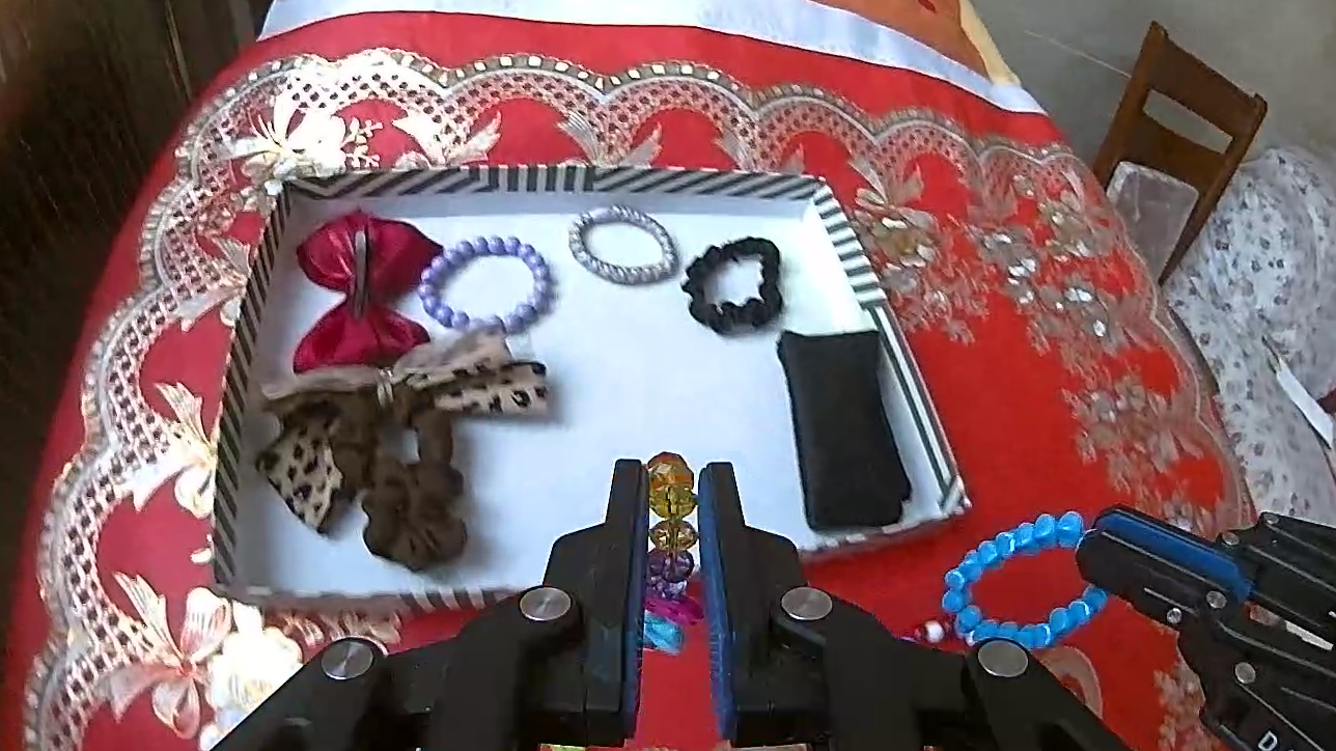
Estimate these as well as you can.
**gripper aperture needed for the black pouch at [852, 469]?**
0.045 m

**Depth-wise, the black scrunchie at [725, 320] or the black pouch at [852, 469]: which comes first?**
The black pouch

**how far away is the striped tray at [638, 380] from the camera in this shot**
0.317 m

